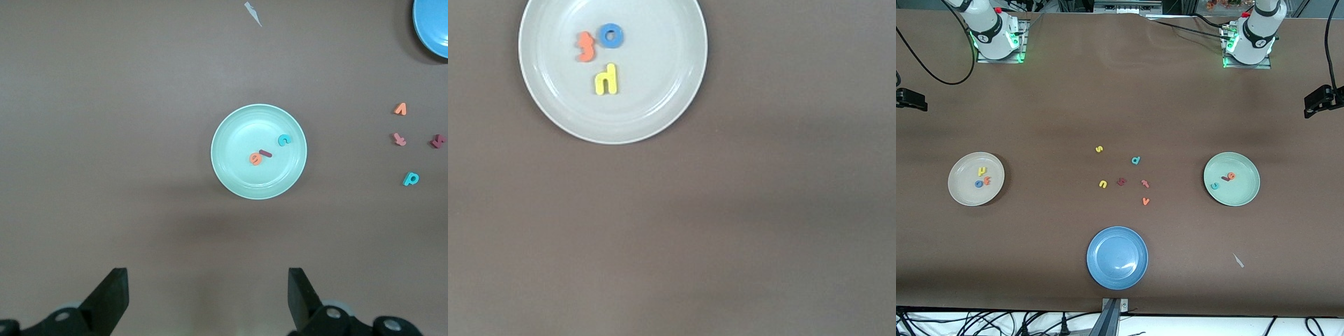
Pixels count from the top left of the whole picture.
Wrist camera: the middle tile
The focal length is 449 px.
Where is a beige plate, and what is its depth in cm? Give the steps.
Position in the image: (656, 97)
Edges: (518, 46), (707, 46)
Apparent size = 707 - 518 = 189 px
True size ≈ 19.7 cm
Distance from the camera = focal length · true size / apparent size = 449 · 19.7 / 189 = 46.8 cm
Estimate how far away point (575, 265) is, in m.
0.59
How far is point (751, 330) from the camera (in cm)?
62.7
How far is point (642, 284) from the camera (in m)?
0.60
